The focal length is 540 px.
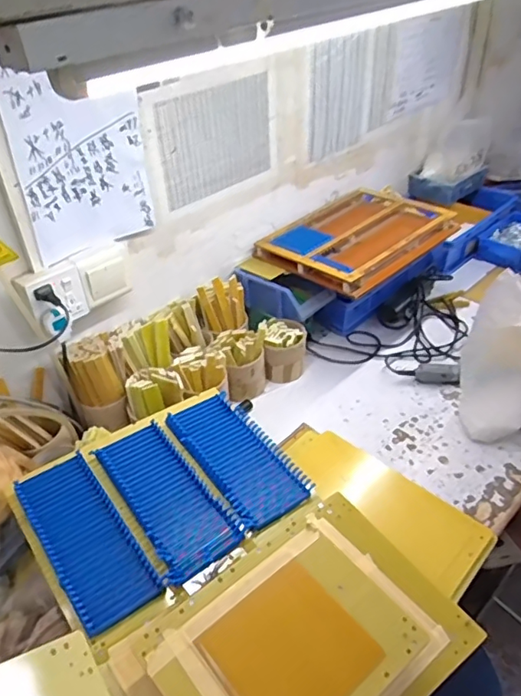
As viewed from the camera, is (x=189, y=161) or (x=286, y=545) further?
(x=189, y=161)

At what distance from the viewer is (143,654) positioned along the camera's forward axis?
0.53 metres

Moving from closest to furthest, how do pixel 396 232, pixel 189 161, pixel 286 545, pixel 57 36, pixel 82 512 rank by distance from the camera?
1. pixel 57 36
2. pixel 286 545
3. pixel 82 512
4. pixel 189 161
5. pixel 396 232

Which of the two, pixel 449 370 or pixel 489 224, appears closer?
pixel 449 370

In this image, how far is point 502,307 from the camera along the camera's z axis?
946mm

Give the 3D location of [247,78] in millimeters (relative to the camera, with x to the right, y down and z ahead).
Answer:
(-23, -481, 1009)

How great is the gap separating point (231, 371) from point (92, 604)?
51.3 centimetres

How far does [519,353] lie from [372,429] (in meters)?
0.29

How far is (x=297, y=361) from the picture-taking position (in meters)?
1.12

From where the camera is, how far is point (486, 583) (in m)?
1.62

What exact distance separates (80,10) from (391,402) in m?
0.83

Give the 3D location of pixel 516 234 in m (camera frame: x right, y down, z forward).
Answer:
(0.720, -0.317, 1.570)

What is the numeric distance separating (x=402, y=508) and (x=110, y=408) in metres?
0.51

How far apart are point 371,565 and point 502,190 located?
1.43 metres

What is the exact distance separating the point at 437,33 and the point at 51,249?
1.08 meters

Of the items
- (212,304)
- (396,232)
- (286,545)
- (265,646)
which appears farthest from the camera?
(396,232)

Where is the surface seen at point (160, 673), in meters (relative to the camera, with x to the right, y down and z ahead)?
(-0.098, 0.320, 0.514)

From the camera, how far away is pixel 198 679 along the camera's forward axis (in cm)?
51.5

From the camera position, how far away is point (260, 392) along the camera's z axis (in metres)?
1.09

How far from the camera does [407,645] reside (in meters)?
0.55

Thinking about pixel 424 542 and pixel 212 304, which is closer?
pixel 424 542

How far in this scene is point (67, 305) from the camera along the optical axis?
0.86 m

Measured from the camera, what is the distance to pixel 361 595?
23.56 inches
